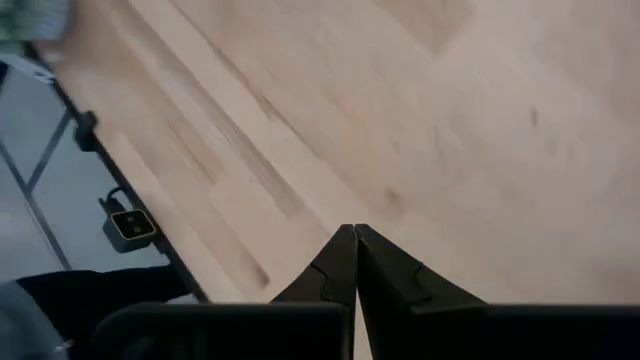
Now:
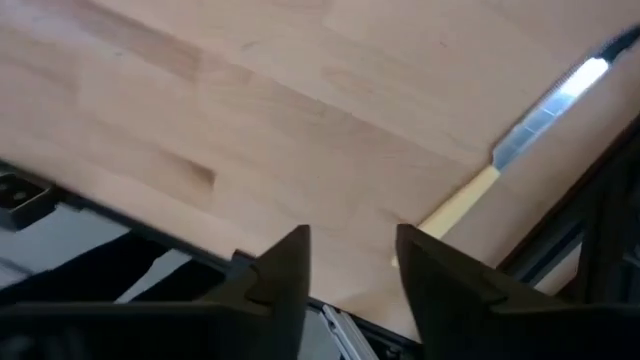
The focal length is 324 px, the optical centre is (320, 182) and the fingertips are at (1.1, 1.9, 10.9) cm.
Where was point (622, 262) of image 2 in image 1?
out of view
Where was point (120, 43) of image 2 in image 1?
[256, 173]
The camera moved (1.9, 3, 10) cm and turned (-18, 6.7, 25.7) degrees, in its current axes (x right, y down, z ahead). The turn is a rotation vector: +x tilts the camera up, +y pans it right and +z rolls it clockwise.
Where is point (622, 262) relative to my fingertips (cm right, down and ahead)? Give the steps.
Match in image 1: out of view, so can't triangulate
Depth: about 18.6 cm
Right of the camera: about 17.5 cm
Down from the camera: about 4.6 cm
Offset = (right, down, depth) - fingertips = (17.5, 4.6, 18.6) - (1.1, 1.9, 10.9) = (16.4, 2.7, 7.7) cm
Between the fingers? no
